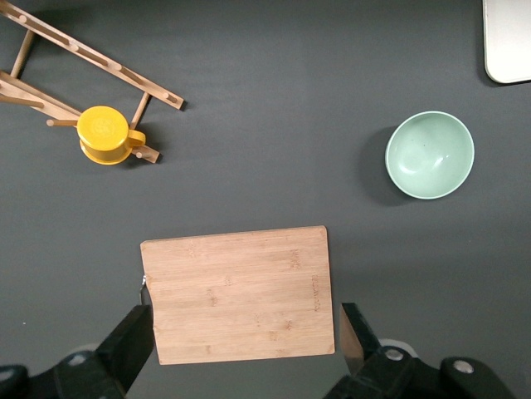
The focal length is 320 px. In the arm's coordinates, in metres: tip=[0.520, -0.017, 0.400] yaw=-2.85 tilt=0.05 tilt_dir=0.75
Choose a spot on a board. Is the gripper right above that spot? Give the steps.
Board: pixel (239, 292)
Where the gripper would land: (273, 212)
Offset right in the picture ≈ -0.063 m
Offset up in the picture ≈ -0.141 m
Picture right, in the arm's axes = (cos(yaw), sin(yaw)) = (cos(-2.85), sin(-2.85)) = (-0.958, -0.287)
Picture up, in the arm's axes = (-sin(yaw), cos(yaw)) = (0.287, -0.958)
Move = offset right × picture right + offset up × picture up = -0.063 × (-0.958, -0.287) + (-0.141) × (0.287, -0.958) = (0.020, 0.153) m
New position = tip + move = (0.520, -0.017) + (0.020, 0.153) = (0.540, 0.136) m
Length of the move = √(0.020² + 0.153²) = 0.154 m
Lined up (within 0.02 m)? 0.154 ≥ 0.02, so no
